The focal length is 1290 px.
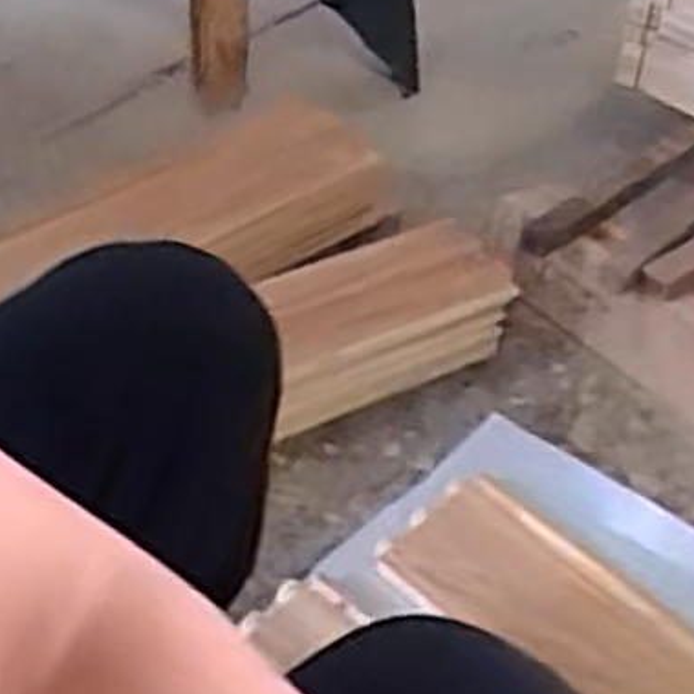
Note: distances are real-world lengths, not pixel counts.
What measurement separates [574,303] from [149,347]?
604 millimetres

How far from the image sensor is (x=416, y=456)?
40.90 inches

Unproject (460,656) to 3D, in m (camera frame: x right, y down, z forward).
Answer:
(0.035, 0.095, 0.409)

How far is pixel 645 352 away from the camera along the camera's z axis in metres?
1.079

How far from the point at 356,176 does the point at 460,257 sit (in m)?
0.169

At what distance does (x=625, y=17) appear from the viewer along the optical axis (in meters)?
1.171

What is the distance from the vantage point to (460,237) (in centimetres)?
107.3

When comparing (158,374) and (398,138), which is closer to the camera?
(158,374)

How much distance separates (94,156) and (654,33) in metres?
0.563

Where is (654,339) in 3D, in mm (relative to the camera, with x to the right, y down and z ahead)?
(252, -7, 1072)

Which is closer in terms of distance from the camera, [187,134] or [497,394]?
[497,394]

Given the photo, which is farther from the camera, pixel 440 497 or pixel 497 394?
pixel 497 394

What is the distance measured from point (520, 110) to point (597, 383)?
489mm

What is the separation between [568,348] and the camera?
43.47 inches

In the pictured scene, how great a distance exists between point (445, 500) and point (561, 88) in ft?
2.110

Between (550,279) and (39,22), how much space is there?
28.35 inches

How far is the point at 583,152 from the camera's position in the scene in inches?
48.82

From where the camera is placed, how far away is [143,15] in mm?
1430

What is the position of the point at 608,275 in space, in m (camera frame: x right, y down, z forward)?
(0.215, -0.059, 1.066)

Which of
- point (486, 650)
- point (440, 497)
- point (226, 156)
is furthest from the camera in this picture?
point (226, 156)

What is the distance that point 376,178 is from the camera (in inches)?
46.38

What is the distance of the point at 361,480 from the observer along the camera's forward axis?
1021 millimetres

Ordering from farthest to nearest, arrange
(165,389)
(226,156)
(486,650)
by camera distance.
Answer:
1. (226,156)
2. (165,389)
3. (486,650)
